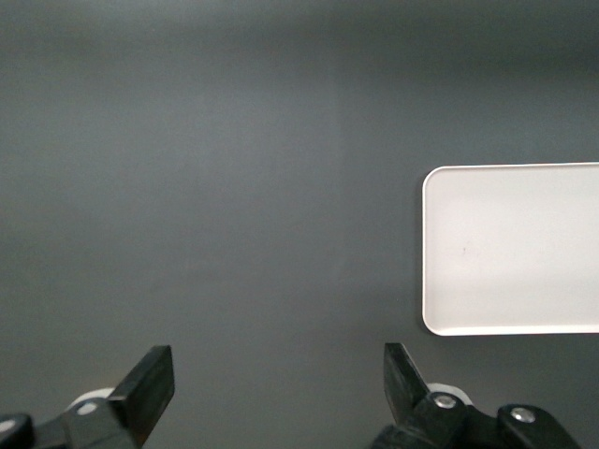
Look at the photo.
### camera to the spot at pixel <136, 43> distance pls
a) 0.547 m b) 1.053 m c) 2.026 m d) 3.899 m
a)

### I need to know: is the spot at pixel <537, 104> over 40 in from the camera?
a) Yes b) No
b)

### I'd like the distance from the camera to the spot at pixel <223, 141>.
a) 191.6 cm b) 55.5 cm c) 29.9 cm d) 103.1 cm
b)

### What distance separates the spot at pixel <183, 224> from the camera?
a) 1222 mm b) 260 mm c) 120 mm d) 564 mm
d)

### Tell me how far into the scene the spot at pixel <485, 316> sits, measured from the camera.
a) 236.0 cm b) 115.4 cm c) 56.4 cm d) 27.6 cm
c)

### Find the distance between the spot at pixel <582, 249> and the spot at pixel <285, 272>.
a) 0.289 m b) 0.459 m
b)

